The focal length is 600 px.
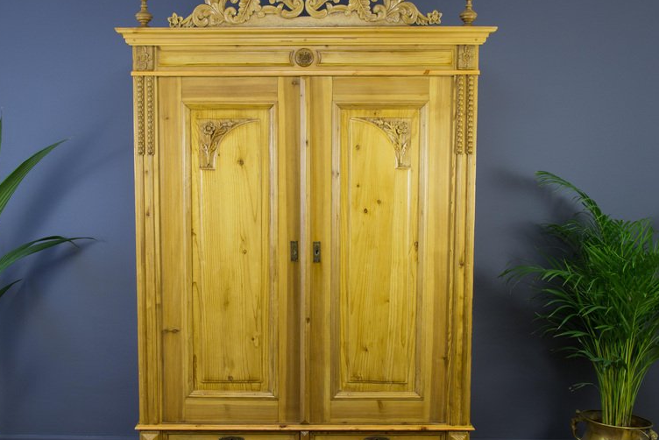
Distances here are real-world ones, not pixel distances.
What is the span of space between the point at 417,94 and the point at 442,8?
0.74m

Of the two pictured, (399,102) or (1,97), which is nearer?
(399,102)

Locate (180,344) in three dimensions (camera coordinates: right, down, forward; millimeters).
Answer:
(-604, 504, 2382)

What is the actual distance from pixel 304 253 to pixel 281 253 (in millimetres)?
92

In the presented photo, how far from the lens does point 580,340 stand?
273cm

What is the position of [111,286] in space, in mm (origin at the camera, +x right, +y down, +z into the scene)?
(-1063, 323, 2864)

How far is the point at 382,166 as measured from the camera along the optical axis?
236 cm

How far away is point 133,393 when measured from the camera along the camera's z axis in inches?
114

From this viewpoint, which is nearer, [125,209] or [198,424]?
[198,424]

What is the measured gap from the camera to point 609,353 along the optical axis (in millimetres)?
2614

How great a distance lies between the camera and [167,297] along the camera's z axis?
93.2 inches

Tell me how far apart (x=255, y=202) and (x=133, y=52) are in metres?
0.75

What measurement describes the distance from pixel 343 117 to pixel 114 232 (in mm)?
1291

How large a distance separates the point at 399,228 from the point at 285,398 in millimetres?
828

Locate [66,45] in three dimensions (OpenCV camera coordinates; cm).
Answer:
(-126, -83, 280)

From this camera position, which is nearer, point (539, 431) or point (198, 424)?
point (198, 424)

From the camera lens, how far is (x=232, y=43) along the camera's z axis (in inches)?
90.9

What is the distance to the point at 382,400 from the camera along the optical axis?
2.42 m

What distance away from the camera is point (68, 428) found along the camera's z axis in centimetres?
288

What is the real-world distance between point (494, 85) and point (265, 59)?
1.18 meters

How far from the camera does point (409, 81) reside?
234cm
